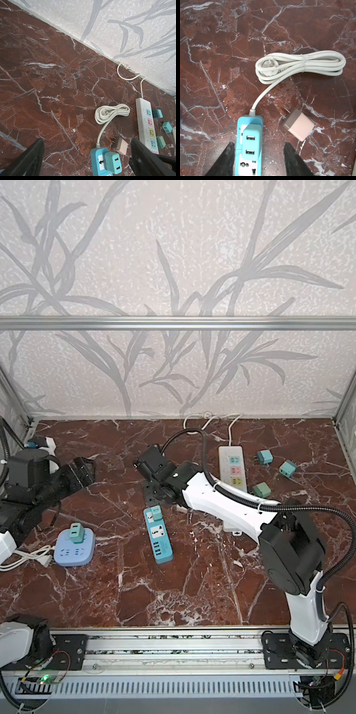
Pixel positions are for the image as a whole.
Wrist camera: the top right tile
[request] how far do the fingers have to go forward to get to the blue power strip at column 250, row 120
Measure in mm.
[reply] Approx. 86 mm
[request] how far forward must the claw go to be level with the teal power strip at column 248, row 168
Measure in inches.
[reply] Approx. 1.7 in
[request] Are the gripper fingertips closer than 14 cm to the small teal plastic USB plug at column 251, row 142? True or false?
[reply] True
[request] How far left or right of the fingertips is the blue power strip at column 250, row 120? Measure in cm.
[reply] 1.3 cm to the left
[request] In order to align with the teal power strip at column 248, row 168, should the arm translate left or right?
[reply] Left
